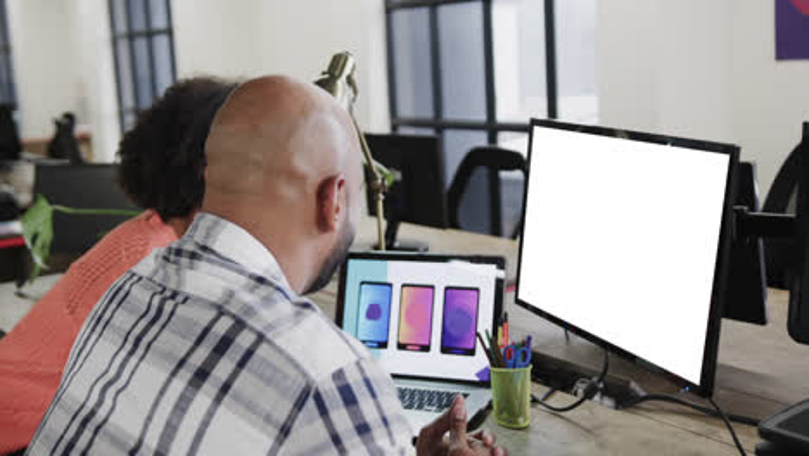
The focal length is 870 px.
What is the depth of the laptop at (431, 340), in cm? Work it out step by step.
Opposite edges: (417, 253), (417, 430)
Physical span ~ 31.7 cm
Span in pixels = 430 - 253 = 177 px
Depth = focal length * physical span / span in pixels = 870 * 31.7 / 177 = 155.8 cm
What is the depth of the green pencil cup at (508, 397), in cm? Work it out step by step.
Opposite edges: (511, 368), (511, 429)
Physical span ~ 9.3 cm
Span in pixels = 429 - 368 = 61 px
Depth = focal length * physical span / span in pixels = 870 * 9.3 / 61 = 132.6 cm
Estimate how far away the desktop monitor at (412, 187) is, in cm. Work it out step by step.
Opposite edges: (368, 133), (390, 249)
Physical span ~ 37.1 cm
Span in pixels = sqrt((390 - 368)**2 + (249 - 133)**2) = 118 px
Depth = focal length * physical span / span in pixels = 870 * 37.1 / 118 = 273.5 cm
